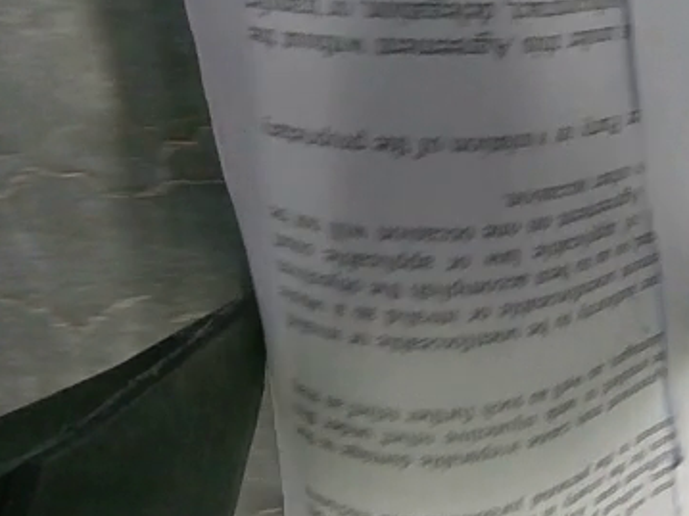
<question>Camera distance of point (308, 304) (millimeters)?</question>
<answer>approx. 133 mm</answer>
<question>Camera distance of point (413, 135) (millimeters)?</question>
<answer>approx. 119 mm</answer>
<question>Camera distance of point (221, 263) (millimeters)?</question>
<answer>approx. 154 mm</answer>
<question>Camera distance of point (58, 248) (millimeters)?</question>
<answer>approx. 152 mm</answer>
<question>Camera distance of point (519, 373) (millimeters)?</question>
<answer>approx. 136 mm</answer>
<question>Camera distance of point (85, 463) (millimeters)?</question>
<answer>approx. 93 mm</answer>
